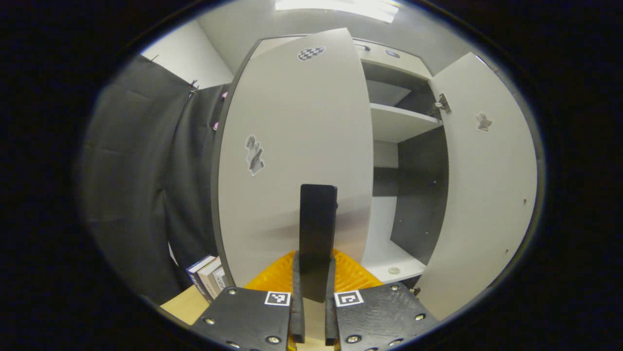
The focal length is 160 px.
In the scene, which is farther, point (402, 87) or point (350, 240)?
point (402, 87)

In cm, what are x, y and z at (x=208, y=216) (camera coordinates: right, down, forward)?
(-62.4, 27.4, 77.7)

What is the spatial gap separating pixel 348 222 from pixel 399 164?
1.613 ft

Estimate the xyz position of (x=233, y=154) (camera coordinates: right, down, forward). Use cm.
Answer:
(-13.6, -4.6, 25.2)

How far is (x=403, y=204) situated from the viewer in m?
0.514

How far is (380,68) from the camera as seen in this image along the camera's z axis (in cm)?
30.7

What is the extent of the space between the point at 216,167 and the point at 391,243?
68.2cm

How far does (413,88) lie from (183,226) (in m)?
1.439

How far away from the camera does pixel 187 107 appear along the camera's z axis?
0.773 m

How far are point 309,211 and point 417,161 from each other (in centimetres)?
48.8

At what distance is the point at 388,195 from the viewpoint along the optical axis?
1.878ft

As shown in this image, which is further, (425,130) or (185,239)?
(185,239)

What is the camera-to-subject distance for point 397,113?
308 millimetres

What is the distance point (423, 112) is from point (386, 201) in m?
0.410

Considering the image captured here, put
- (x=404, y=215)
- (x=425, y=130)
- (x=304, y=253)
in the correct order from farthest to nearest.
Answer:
(x=404, y=215), (x=425, y=130), (x=304, y=253)

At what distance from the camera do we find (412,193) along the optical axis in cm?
45.9

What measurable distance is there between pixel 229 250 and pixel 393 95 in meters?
0.739

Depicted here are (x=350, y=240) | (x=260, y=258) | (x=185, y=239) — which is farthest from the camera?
(x=185, y=239)

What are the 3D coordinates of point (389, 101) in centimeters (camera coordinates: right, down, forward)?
(32.3, -35.0, 50.2)

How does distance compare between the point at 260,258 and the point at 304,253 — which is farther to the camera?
the point at 260,258

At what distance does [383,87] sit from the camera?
40.9 cm

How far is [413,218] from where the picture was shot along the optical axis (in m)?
0.436

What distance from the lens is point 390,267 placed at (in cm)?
34.9
